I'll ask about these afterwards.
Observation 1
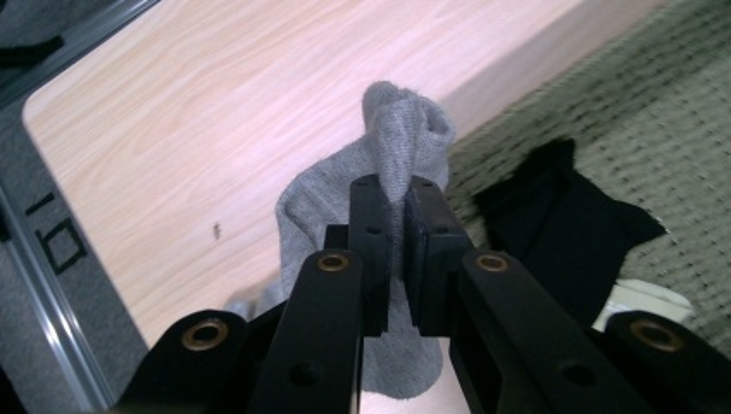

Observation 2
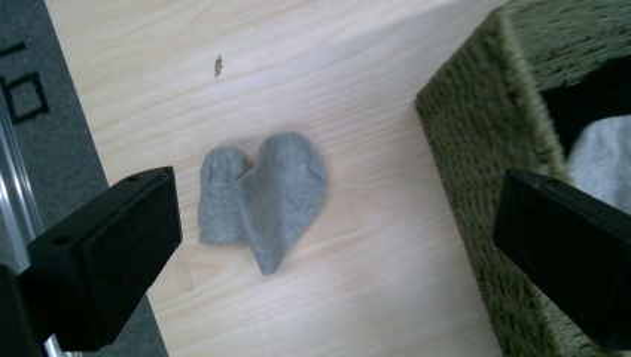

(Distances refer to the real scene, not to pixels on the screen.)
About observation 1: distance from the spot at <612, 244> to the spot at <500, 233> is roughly 9.3 centimetres
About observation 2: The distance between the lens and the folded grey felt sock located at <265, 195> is 22.8 centimetres.
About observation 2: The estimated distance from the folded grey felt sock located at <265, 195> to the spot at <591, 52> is 25.5 centimetres.
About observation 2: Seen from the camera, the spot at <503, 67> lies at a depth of 12.8 centimetres.
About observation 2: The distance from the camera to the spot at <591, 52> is 23.0 centimetres.
